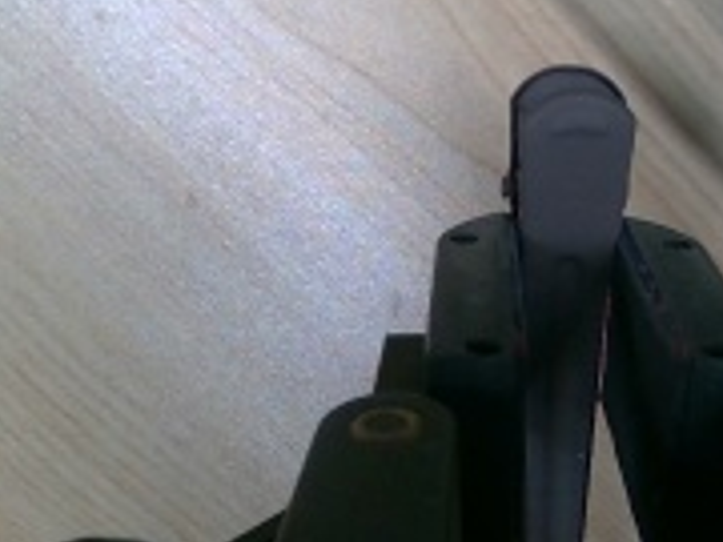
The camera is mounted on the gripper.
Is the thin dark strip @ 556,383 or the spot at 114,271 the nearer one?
The thin dark strip @ 556,383
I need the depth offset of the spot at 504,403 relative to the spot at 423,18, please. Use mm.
-50 mm
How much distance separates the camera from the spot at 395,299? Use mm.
136 mm
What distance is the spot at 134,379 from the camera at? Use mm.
147 mm
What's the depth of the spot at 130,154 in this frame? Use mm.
138 mm
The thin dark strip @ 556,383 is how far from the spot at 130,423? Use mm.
79 mm
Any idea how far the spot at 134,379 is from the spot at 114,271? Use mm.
18 mm
